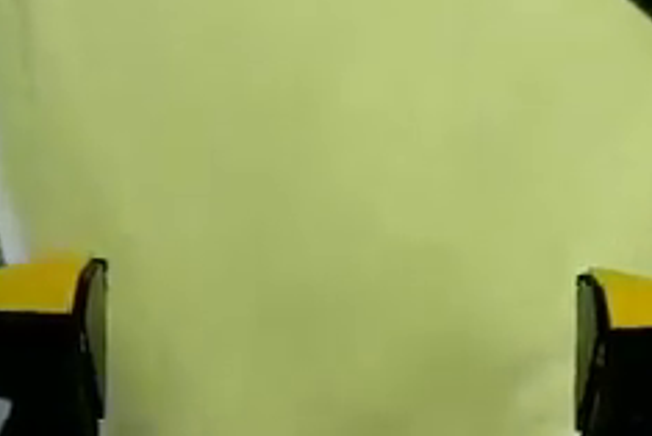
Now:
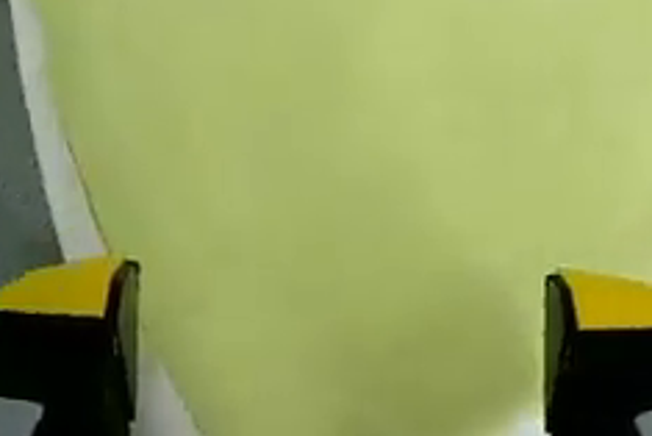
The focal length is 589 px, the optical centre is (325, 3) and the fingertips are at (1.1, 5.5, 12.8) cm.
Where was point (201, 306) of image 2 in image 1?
[179, 382]
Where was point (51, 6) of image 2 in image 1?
[9, 115]
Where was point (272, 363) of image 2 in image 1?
[252, 435]
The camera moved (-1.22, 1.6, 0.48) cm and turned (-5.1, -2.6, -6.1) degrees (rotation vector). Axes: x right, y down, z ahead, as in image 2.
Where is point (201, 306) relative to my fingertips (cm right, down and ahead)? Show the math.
Same point in image 1: (179, 382)
Lens distortion: too large to triangulate
Depth ≈ 13.9 cm
Right of the camera ≈ -3.3 cm
Down from the camera ≈ 8.0 cm
Offset = (right, down, depth) − fingertips = (-3.3, 8.0, 13.9) − (1.1, 5.5, 12.8) = (-4.4, 2.5, 1.1) cm
Would the fingertips close on that exact spot? no
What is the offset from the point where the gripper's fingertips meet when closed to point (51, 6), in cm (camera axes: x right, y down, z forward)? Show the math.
Same point in image 1: (9, 115)
Lens distortion: too large to triangulate
Depth ≈ 19.6 cm
Right of the camera ≈ -9.9 cm
Down from the camera ≈ 0.1 cm
Offset = (right, down, depth) − fingertips = (-9.9, 0.1, 19.6) − (1.1, 5.5, 12.8) = (-11.0, -5.4, 6.8) cm
Would the fingertips close on that exact spot? no
